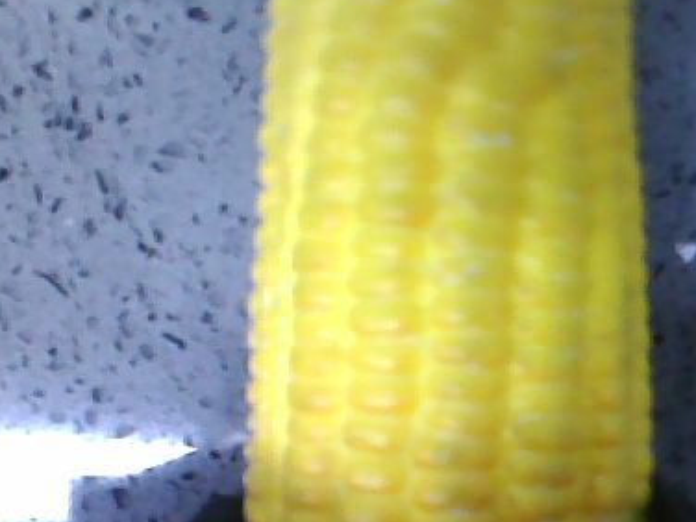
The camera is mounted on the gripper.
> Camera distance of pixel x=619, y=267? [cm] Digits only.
9.7
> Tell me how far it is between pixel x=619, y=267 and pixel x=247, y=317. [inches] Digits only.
2.5
